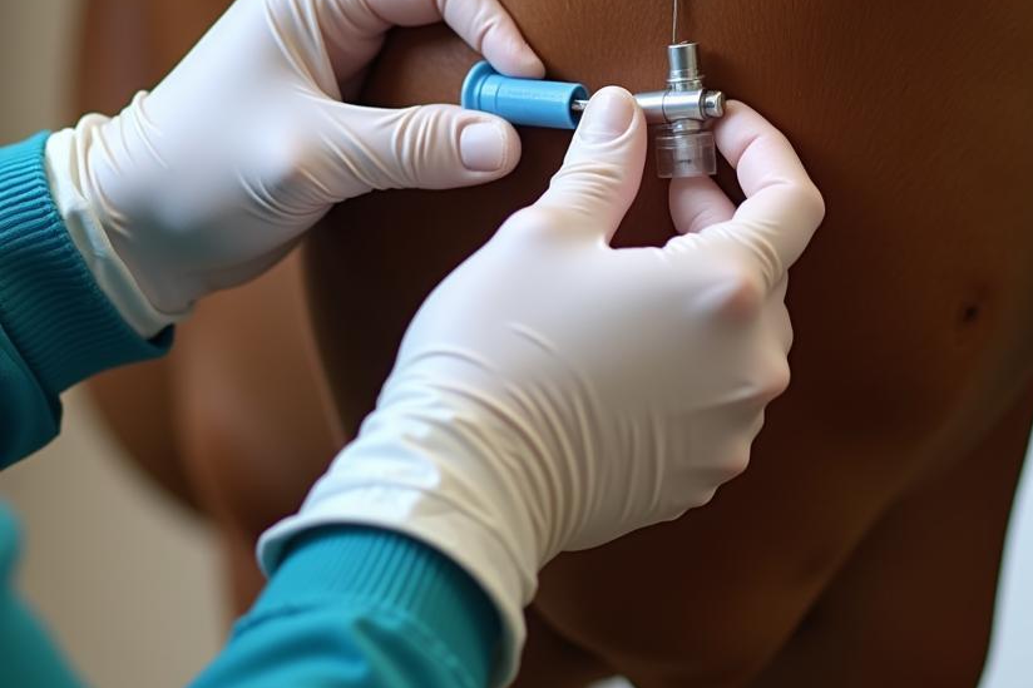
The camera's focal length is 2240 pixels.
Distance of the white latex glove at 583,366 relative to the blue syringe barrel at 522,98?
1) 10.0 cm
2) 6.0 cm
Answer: 1) 10.0 cm
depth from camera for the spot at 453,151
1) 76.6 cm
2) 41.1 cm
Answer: 1) 76.6 cm
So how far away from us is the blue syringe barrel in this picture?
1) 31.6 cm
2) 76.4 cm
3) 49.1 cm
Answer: 2) 76.4 cm
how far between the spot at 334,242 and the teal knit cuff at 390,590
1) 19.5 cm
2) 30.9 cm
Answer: 1) 19.5 cm
